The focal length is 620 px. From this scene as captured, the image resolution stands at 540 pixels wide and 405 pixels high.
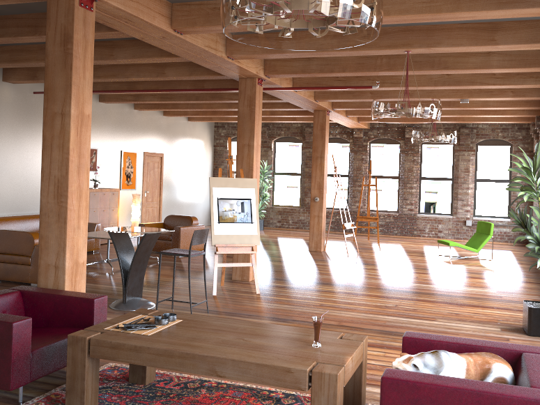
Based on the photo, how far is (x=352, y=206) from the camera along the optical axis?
1818 cm

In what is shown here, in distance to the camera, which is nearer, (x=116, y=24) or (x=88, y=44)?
(x=88, y=44)

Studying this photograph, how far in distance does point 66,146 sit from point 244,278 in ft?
15.5

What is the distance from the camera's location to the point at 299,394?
4568 millimetres

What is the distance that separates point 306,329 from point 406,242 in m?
12.6

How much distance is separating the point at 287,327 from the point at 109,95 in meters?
10.4

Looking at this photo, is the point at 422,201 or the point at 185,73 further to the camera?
the point at 422,201

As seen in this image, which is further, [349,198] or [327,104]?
[349,198]

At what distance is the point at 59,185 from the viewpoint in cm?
518

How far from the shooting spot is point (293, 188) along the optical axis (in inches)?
745

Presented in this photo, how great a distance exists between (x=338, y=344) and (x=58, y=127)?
2964 millimetres

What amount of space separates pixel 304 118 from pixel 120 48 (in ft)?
28.9

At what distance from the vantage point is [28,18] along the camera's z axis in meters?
7.03

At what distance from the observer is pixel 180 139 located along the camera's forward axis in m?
17.4

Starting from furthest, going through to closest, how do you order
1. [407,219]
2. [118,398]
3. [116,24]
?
1. [407,219]
2. [116,24]
3. [118,398]

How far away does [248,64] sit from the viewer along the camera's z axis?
338 inches

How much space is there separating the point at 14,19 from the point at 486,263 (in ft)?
32.3

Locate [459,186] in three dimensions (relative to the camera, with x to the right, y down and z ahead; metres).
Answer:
(5.25, -0.45, 17.20)

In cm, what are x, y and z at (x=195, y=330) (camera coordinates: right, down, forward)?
(-50, 85, 417)

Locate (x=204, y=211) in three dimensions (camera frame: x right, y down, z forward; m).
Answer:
(-2.03, 0.28, 19.14)

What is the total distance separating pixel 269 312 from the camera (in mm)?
7321

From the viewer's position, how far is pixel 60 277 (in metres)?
5.19

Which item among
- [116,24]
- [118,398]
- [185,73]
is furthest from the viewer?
[185,73]
